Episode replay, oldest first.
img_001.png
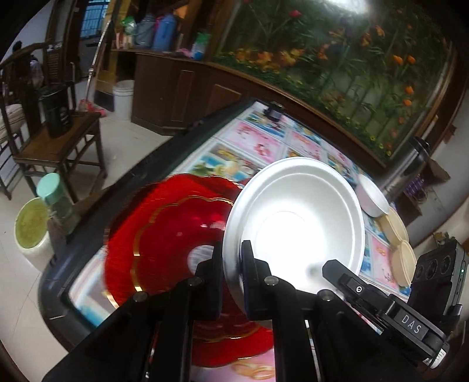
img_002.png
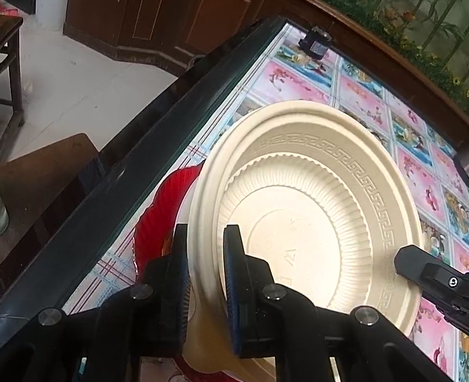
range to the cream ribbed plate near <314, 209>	18.0 centimeters
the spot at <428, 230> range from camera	39.7 centimeters
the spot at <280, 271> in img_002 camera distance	16.3 centimeters
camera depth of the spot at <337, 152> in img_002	16.9 centimeters
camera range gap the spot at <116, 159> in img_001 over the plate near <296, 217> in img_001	97.1 centimeters
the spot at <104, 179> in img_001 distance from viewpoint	99.0 centimeters
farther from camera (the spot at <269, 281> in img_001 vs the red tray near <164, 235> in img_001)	The red tray near <164, 235> in img_001
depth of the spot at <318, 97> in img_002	47.4 centimeters
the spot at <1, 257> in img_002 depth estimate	35.3 centimeters
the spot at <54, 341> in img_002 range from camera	5.8 centimeters
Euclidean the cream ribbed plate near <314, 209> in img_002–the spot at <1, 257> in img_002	44.5 centimeters
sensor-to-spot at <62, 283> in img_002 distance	17.2 centimeters
